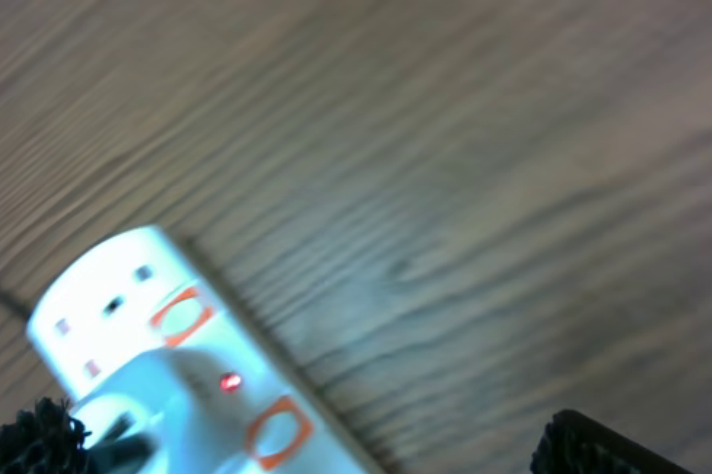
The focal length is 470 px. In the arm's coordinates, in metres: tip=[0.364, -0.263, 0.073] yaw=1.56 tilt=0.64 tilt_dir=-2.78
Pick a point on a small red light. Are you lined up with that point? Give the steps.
Small red light: pixel (232, 380)
Spot straight below the gripper: (378, 389)
Offset right in the image ≈ -0.048 m
Offset up in the image ≈ 0.003 m
Image right, in the arm's axes = (cos(yaw), sin(yaw)) = (cos(1.56), sin(1.56)) = (0.011, 1.000)
Image up, in the arm's axes = (-sin(yaw), cos(yaw)) = (-1.000, 0.011)
Move = offset right × image right + offset up × image up = -0.048 × (0.011, 1.000) + 0.003 × (-1.000, 0.011) = (-0.004, -0.048) m
Target = tip + move = (0.364, -0.263) + (-0.004, -0.048) = (0.360, -0.311) m
Length of the move = √((-0.004)² + (-0.048)²) = 0.048 m
Lined up (within 0.02 m)? 0.048 ≥ 0.02, so no
